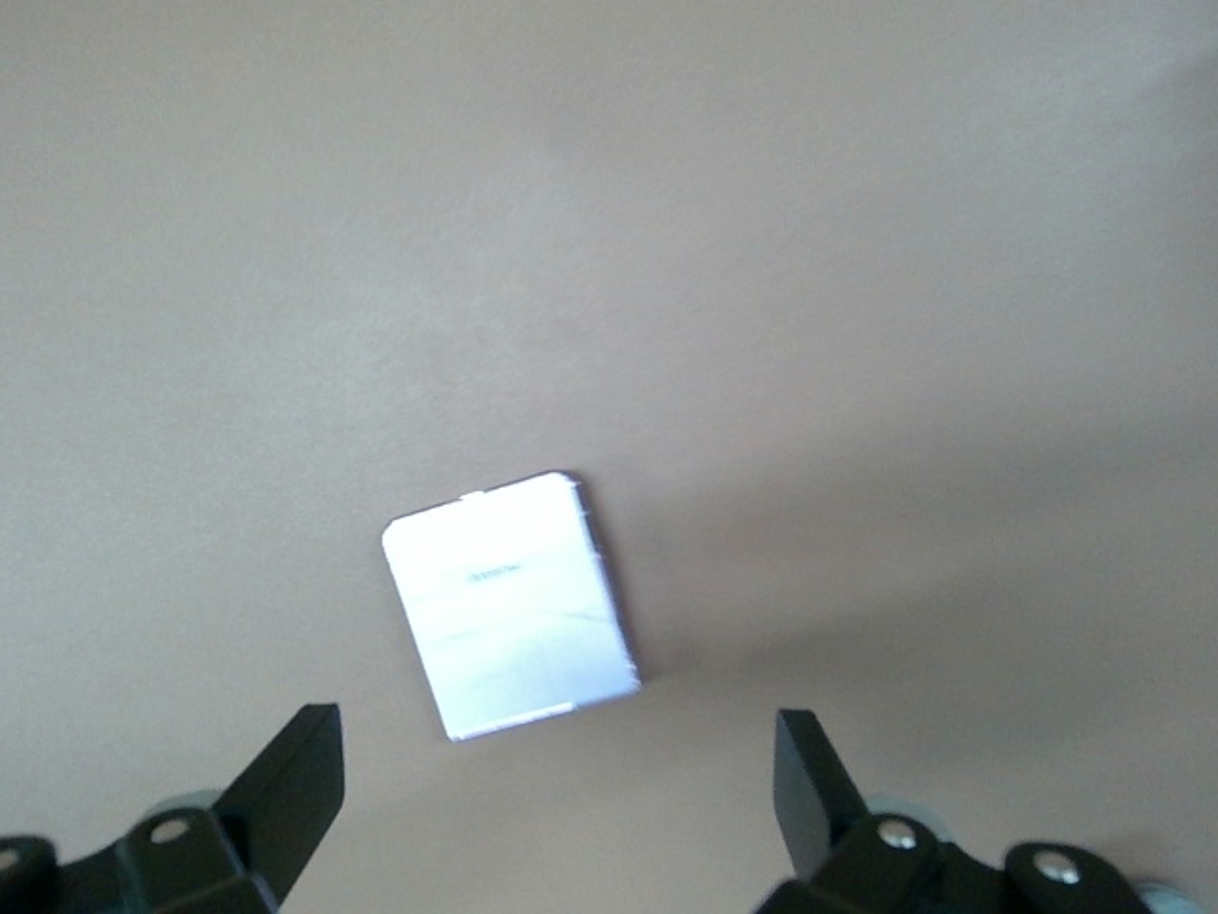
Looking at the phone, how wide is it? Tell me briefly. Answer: 8.0 cm or so.
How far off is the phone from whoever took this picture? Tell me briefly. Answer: About 28.2 cm.
